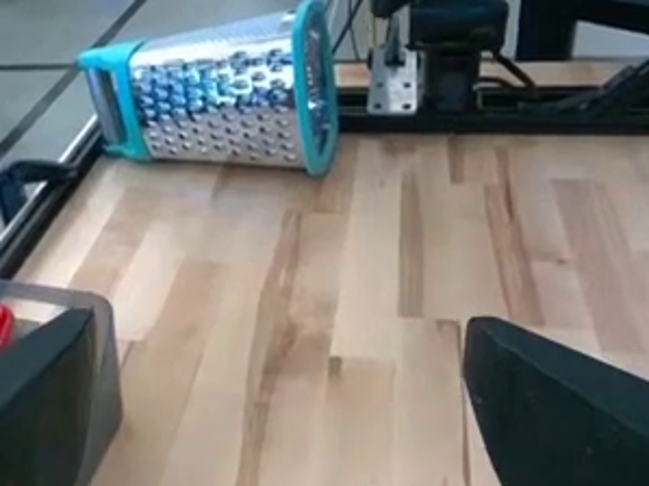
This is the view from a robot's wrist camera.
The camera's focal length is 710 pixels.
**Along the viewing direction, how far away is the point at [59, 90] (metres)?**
The point at [59, 90] sits about 2.891 m away.

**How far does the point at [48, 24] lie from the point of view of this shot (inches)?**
It's roughly 139.1 in from the lens.

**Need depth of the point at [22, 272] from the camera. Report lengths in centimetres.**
I'd say 57.3 cm.

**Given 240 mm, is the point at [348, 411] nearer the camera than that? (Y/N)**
N

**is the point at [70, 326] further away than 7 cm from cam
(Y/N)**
Y

